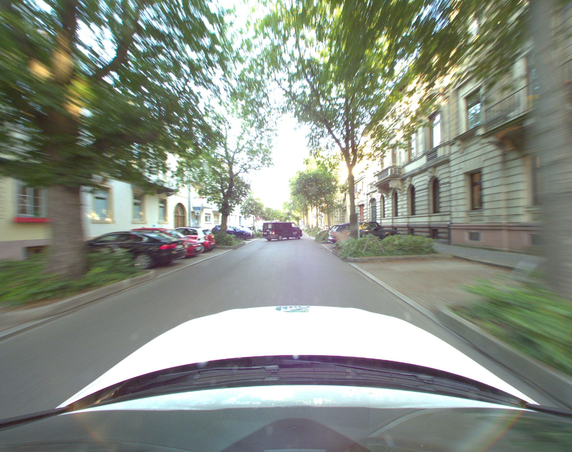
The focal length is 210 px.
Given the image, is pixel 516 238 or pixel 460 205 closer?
pixel 516 238

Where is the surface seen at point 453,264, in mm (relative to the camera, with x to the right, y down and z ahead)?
(5712, 1359, 7478)

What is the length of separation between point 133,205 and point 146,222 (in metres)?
1.69

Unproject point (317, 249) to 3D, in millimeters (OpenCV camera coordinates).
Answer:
(1814, 1596, 14218)

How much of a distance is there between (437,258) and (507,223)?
3.21m

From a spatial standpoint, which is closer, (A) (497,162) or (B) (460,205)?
(A) (497,162)

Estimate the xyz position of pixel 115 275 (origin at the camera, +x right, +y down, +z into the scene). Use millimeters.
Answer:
(-4524, 1291, 5538)

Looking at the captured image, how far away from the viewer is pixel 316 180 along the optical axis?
18.8 m

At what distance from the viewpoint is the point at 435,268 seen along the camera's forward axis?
699 centimetres

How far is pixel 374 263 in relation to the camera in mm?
8362

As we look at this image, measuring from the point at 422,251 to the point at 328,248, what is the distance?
5722 mm

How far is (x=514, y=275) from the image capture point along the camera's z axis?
3065mm

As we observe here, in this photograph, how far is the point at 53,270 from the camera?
181 inches

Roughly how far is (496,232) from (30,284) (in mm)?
14700

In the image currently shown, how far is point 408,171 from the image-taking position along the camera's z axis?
53.1 feet

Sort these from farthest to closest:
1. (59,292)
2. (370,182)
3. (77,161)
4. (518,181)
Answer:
(370,182) → (518,181) → (77,161) → (59,292)

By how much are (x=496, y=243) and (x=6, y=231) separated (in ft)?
64.4

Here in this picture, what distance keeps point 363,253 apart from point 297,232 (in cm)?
1540

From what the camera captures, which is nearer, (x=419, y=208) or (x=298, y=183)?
(x=419, y=208)

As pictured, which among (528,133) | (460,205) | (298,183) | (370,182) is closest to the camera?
(528,133)

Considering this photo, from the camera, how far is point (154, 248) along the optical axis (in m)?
7.91

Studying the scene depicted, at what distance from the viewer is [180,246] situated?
8.73 metres

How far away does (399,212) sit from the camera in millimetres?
17591
